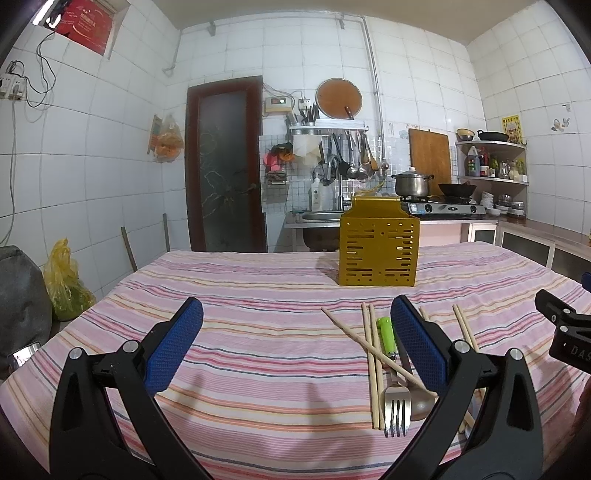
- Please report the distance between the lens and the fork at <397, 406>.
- Looks like 144 millimetres.
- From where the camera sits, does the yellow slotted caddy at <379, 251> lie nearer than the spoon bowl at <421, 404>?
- No.
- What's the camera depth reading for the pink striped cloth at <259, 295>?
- I'd estimate 385 millimetres.
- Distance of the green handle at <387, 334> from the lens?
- I'd say 249 millimetres.
